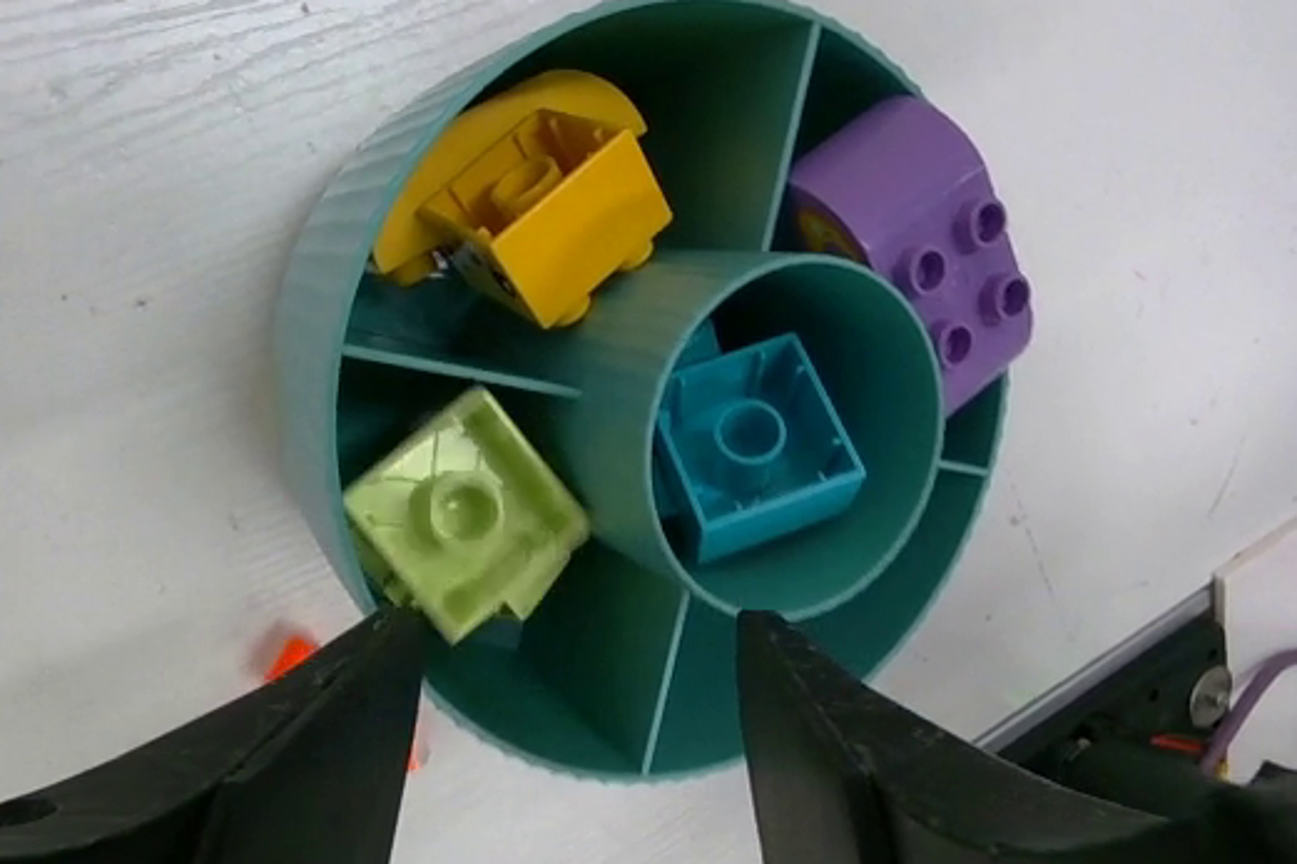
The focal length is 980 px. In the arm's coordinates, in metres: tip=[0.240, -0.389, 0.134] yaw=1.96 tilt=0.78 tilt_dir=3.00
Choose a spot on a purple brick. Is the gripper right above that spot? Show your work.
Purple brick: pixel (892, 192)
Where the gripper would land: (522, 595)
Error right in the image: about 0.068 m
Error up in the image: about 0.066 m
Image right, in the arm's axes = (cos(yaw), sin(yaw)) = (cos(1.96), sin(1.96)) = (-0.379, 0.925)
Image up, in the arm's axes = (-sin(yaw), cos(yaw)) = (-0.925, -0.379)
Move = error right * image right + error up * image up = 0.068 * (-0.379, 0.925) + 0.066 * (-0.925, -0.379) = (-0.087, 0.038) m
Target = tip + move = (0.240, -0.389) + (-0.087, 0.038) = (0.153, -0.351) m
Distance to move = sqrt((-0.087)^2 + 0.038^2) = 0.095 m
Lined up (within 0.02 m)? 0.095 >= 0.02, so no
